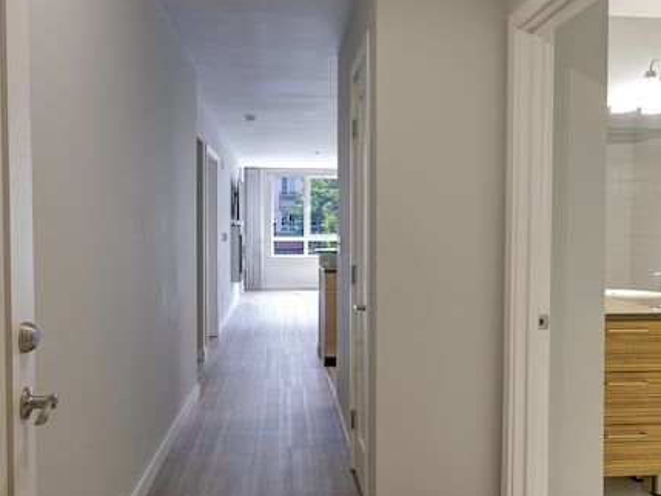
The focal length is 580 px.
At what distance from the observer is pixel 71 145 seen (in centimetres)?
174

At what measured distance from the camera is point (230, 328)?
7.10 meters

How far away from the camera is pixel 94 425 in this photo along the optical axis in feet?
6.51

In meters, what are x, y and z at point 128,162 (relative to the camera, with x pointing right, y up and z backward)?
(-0.82, 0.35, -2.36)

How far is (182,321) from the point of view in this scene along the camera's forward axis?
11.9ft

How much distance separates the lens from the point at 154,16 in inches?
110

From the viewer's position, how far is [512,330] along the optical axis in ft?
7.10

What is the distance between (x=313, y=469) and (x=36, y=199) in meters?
2.13

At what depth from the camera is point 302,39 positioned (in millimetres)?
3518

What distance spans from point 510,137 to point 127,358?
68.8 inches

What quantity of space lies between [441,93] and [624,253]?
1.76 metres

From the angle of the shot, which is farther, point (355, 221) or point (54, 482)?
point (355, 221)

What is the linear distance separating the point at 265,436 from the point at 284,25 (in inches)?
95.1

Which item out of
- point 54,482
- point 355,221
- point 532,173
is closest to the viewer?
point 54,482

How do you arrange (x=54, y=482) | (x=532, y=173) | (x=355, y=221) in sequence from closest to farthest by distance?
(x=54, y=482) → (x=532, y=173) → (x=355, y=221)

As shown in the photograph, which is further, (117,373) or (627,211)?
(627,211)

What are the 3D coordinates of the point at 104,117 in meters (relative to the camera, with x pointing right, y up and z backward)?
(-0.80, 0.46, -2.05)

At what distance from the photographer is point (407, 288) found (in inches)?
88.0

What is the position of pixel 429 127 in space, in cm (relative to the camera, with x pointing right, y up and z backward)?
(38, 46, -221)

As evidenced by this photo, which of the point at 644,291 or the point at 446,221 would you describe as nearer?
the point at 446,221

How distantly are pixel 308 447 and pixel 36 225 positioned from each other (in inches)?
90.9

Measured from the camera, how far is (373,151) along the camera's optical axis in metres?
2.27

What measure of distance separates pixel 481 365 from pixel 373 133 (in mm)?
998
